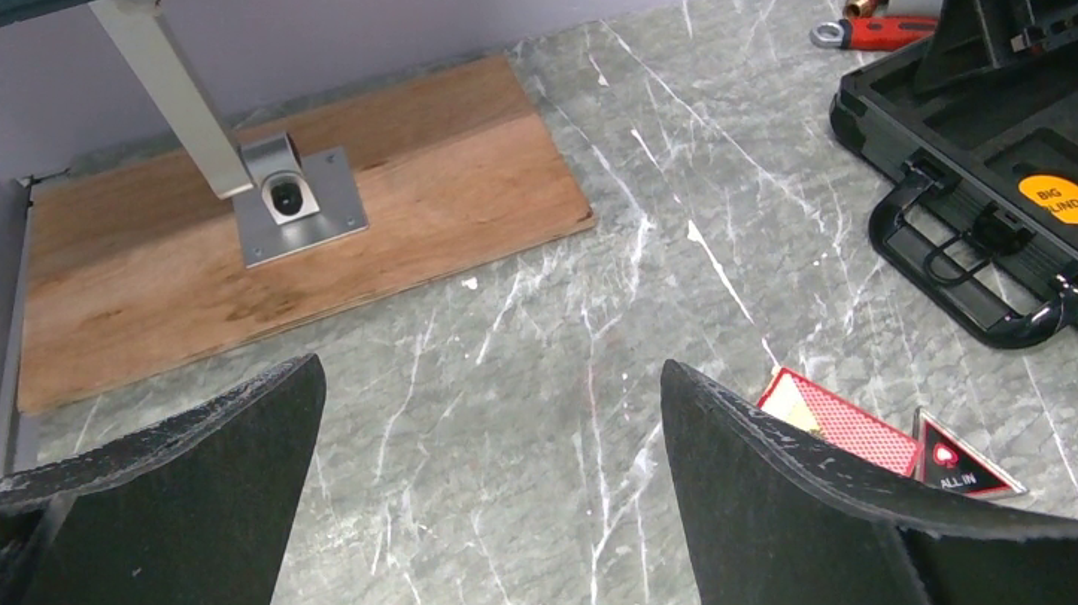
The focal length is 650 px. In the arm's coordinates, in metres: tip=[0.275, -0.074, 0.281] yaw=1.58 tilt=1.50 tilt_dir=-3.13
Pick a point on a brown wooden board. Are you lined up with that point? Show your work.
Brown wooden board: at (146, 297)
Spot straight below the gripper: (537, 597)
Offset right in the image ≈ -0.298 m
Offset up in the image ≈ 0.209 m
Image right, in the arm's axes = (cos(yaw), sin(yaw)) = (cos(1.58), sin(1.58)) = (-0.009, 1.000)
Image up, in the arm's axes = (-sin(yaw), cos(yaw)) = (-1.000, -0.009)
Move = offset right × image right + offset up × image up = -0.298 × (-0.009, 1.000) + 0.209 × (-1.000, -0.009) = (-0.206, -0.300) m
Target = tip + move = (0.275, -0.074) + (-0.206, -0.300) = (0.069, -0.374) m
Distance to move = √((-0.206)² + (-0.300)²) = 0.364 m
Lined up (within 0.02 m)? 0.364 ≥ 0.02, so no
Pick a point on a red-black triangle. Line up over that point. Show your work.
Red-black triangle: at (953, 468)
Spot straight below the gripper: (537, 597)
Offset right in the image ≈ 0.252 m
Offset up in the image ≈ 0.068 m
Image right, in the arm's axes = (cos(yaw), sin(yaw)) = (cos(1.58), sin(1.58)) = (-0.009, 1.000)
Image up, in the arm's axes = (-sin(yaw), cos(yaw)) = (-1.000, -0.009)
Move = offset right × image right + offset up × image up = 0.252 × (-0.009, 1.000) + 0.068 × (-1.000, -0.009) = (-0.070, 0.251) m
Target = tip + move = (0.275, -0.074) + (-0.070, 0.251) = (0.205, 0.177) m
Distance to move = √((-0.070)² + 0.251²) = 0.261 m
Lined up before moving (within 0.02 m)? 0.261 ≥ 0.02, so no
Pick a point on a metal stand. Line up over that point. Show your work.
Metal stand: at (291, 192)
Spot straight below the gripper: (537, 597)
Offset right in the image ≈ -0.181 m
Offset up in the image ≈ 0.271 m
Image right, in the arm's axes = (cos(yaw), sin(yaw)) = (cos(1.58), sin(1.58)) = (-0.009, 1.000)
Image up, in the arm's axes = (-sin(yaw), cos(yaw)) = (-1.000, -0.009)
Move = offset right × image right + offset up × image up = -0.181 × (-0.009, 1.000) + 0.271 × (-1.000, -0.009) = (-0.269, -0.183) m
Target = tip + move = (0.275, -0.074) + (-0.269, -0.183) = (0.006, -0.257) m
Distance to move = √((-0.269)² + (-0.183)²) = 0.325 m
Lined up before moving (within 0.02 m)? 0.325 ≥ 0.02, so no
